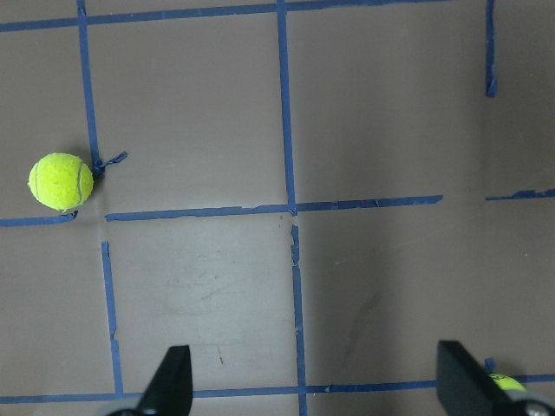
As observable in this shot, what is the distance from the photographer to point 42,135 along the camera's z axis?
49.8 centimetres

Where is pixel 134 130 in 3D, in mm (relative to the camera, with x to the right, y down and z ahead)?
(-181, -95, 495)

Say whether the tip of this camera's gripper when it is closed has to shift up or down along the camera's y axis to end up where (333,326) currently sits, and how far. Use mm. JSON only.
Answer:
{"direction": "down", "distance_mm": 95}

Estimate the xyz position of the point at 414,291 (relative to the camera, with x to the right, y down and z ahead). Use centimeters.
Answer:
(16.8, 10.7, 50.9)

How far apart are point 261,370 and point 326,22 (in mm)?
443

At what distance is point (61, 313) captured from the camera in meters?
0.522

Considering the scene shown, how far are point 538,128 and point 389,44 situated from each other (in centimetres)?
20.8

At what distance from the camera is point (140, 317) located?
520mm

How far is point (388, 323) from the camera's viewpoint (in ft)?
1.686

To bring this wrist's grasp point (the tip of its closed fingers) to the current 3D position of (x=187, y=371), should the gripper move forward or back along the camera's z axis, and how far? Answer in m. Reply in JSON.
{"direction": "back", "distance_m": 0.019}

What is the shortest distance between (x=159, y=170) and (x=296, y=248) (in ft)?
0.643

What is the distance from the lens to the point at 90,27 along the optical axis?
483mm

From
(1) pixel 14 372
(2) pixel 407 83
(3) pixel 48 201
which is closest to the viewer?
(3) pixel 48 201

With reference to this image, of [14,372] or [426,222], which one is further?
[14,372]

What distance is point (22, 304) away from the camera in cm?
52.2

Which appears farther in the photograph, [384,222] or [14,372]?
[14,372]

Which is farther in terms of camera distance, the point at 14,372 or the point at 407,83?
the point at 14,372

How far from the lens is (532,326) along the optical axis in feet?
1.675

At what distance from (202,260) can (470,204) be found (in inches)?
13.46

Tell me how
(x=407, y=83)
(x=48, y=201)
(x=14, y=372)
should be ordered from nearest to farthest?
(x=48, y=201) < (x=407, y=83) < (x=14, y=372)

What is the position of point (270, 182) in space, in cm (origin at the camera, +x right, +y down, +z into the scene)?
(-1.4, -3.1, 49.8)

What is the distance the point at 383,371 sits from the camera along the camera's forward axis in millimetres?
521

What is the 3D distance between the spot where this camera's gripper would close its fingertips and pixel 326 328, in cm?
37.2

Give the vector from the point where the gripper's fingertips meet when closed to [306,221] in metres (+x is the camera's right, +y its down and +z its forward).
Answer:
(0.020, -0.041, 0.342)

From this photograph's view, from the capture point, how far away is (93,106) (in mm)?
493

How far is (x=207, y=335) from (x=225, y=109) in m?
0.290

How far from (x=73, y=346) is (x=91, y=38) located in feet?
1.288
